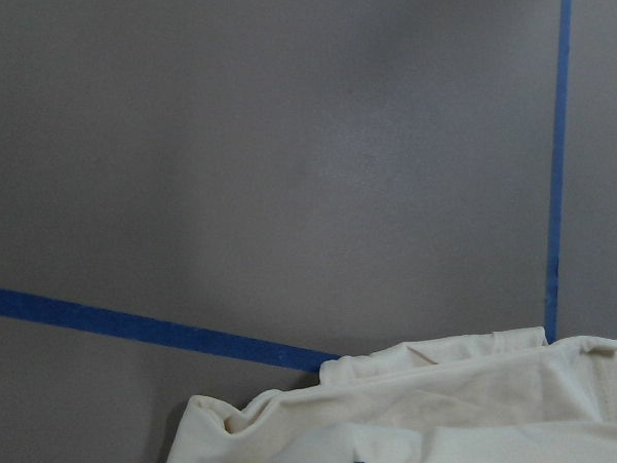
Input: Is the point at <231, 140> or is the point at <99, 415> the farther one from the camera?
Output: the point at <231, 140>
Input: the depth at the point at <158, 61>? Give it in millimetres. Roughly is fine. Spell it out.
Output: two hundred twenty millimetres
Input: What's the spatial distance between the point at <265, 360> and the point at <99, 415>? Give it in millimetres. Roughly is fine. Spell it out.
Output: seventy-one millimetres
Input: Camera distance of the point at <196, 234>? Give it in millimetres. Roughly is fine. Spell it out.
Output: two hundred fourteen millimetres
